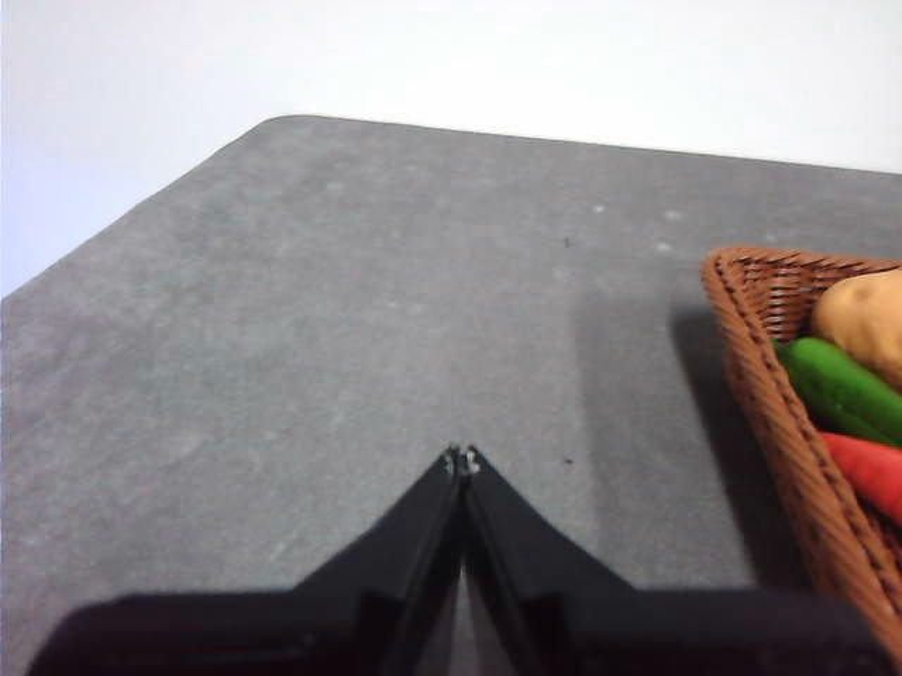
How far forward of the tool tip is the wicker basket at 770,373, along the tool axis? [centimeters] Digits only.
13.9
Moving forward 45 cm along where it's aimed, does the hand stay short of the tan potato at 871,313?
No.
Measure the gap from the fingertips to the carrot at 866,472. [centimeters] Digits only.
23.0
Looking down the gripper's axis, how far ahead of the tips is the plain green vegetable at 846,387? [centimeters] Digits only.
17.7
What's the horizontal offset of the tan potato at 871,313 from the tool tip in this view? [centimeters] Digits only. Use signs: + is right.
+20.7
The plain green vegetable at 846,387, relative to the gripper: left side or right side?
right
